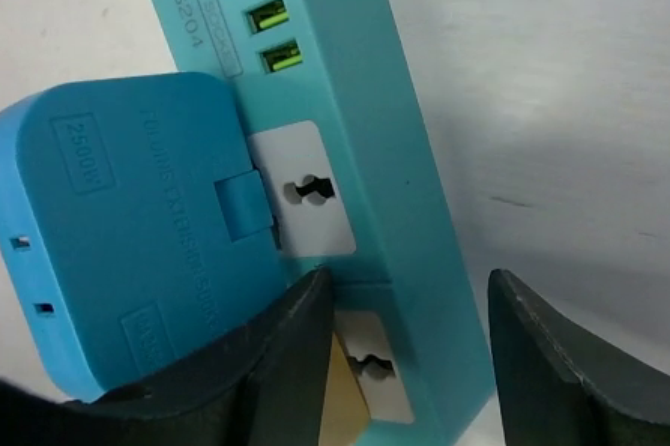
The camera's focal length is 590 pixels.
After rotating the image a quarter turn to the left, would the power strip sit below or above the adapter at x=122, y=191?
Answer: Above
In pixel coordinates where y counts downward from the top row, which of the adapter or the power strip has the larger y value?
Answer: The adapter
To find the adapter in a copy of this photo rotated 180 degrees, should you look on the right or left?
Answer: Right
